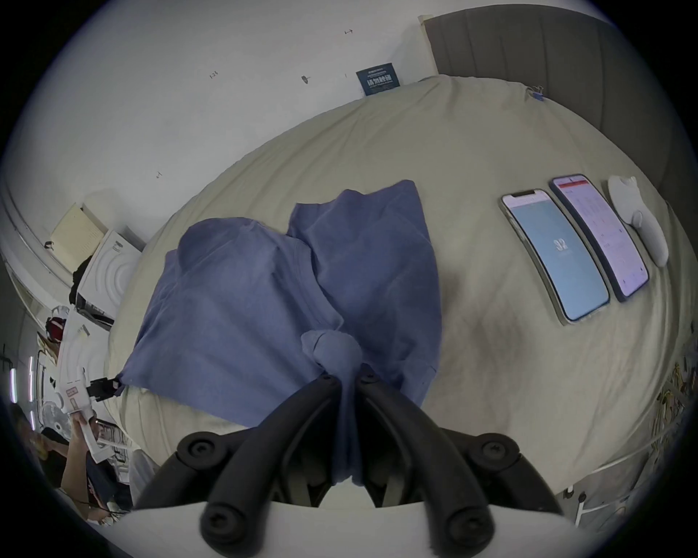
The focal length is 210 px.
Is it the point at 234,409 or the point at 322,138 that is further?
the point at 322,138

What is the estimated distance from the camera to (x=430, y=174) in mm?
227

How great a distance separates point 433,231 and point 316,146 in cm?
37.0

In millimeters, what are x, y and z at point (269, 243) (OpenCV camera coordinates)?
(-102, -46, 248)

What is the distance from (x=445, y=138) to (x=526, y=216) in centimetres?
19.1

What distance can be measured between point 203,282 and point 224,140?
3.177 ft

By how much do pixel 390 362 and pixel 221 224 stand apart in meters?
0.35

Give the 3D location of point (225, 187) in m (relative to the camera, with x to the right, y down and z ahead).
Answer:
(-0.402, -0.299, 0.550)

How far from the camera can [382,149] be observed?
0.29 metres

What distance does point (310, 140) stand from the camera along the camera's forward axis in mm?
450

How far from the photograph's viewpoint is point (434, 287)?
0.16 m

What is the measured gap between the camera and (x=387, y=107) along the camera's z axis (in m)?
0.41

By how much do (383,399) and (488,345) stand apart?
0.10 metres

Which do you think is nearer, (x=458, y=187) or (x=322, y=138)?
(x=458, y=187)

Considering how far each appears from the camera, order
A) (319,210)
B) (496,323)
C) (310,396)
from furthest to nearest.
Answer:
(319,210)
(496,323)
(310,396)

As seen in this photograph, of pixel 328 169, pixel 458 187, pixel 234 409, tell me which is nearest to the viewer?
pixel 234 409

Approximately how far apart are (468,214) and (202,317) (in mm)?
349

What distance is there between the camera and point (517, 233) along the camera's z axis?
0.15 meters

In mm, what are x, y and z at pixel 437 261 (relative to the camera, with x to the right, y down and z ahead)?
(78, -16, 172)

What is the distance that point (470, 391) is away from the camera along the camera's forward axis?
0.11m

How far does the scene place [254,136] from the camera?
2.633ft

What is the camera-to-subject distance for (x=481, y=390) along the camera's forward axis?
11.1cm

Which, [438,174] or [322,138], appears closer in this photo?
[438,174]
